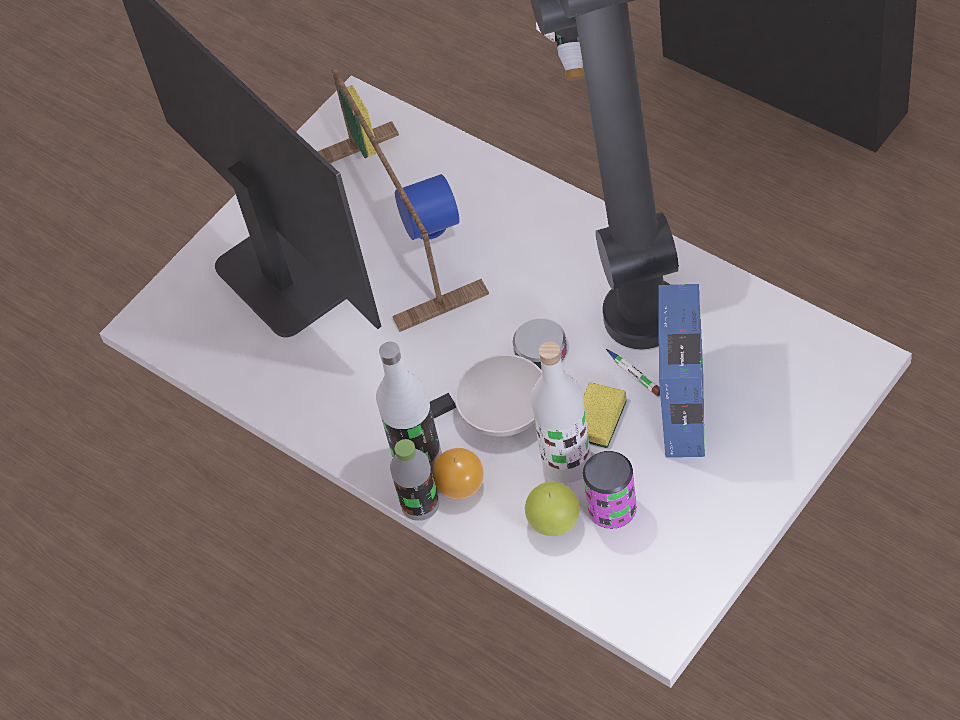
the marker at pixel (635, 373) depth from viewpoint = 3.20 metres
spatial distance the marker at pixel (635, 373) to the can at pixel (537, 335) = 0.17 metres
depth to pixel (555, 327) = 3.24 metres
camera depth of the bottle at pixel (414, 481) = 3.02 metres
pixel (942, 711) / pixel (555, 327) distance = 1.19 metres
